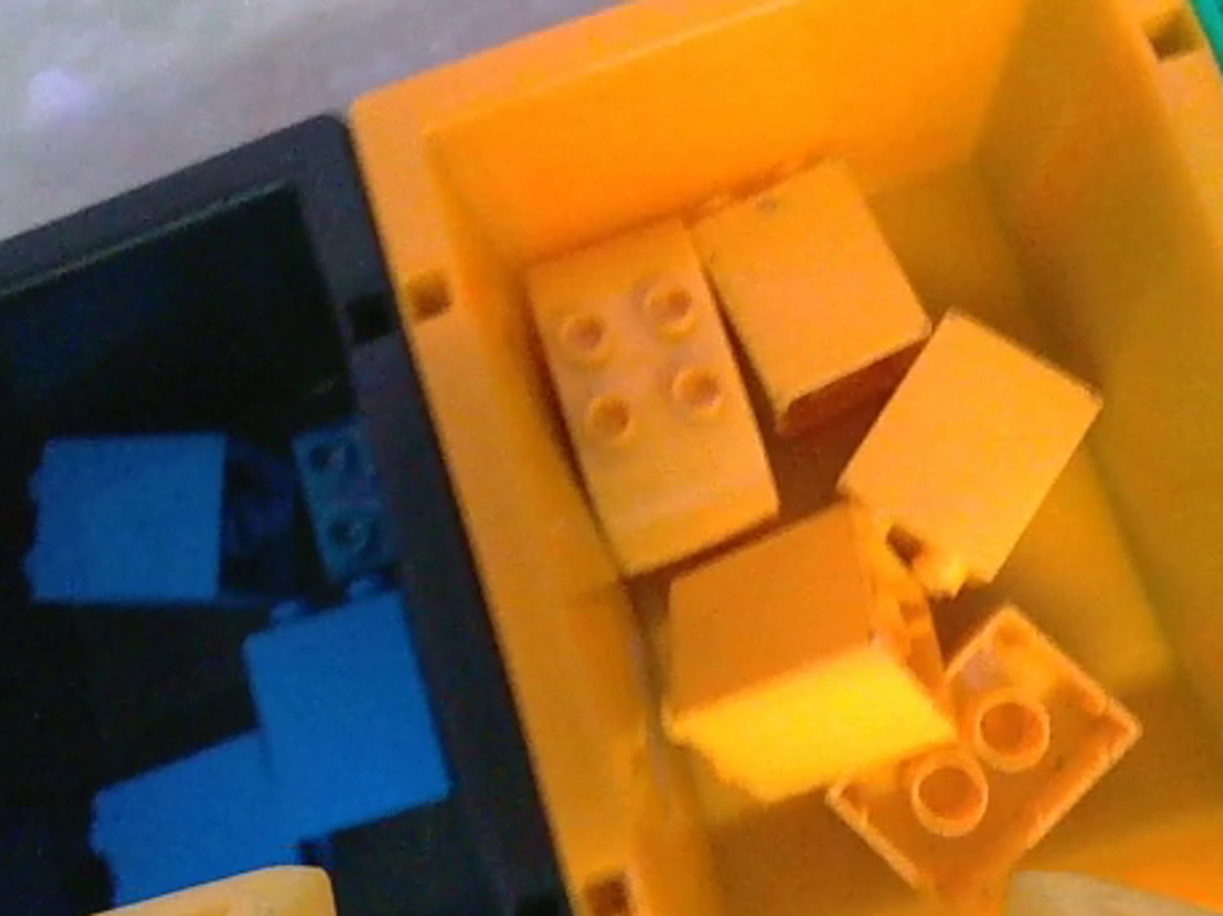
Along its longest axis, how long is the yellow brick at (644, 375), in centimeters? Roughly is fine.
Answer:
That's around 6cm.
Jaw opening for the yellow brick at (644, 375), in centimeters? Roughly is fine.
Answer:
Maybe 3cm.
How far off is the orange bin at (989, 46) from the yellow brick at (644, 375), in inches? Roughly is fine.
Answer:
It comes to 3in.
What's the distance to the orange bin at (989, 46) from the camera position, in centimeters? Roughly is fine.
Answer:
It's roughly 18cm from the lens.
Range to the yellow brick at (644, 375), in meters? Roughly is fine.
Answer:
Estimated at 0.19m.
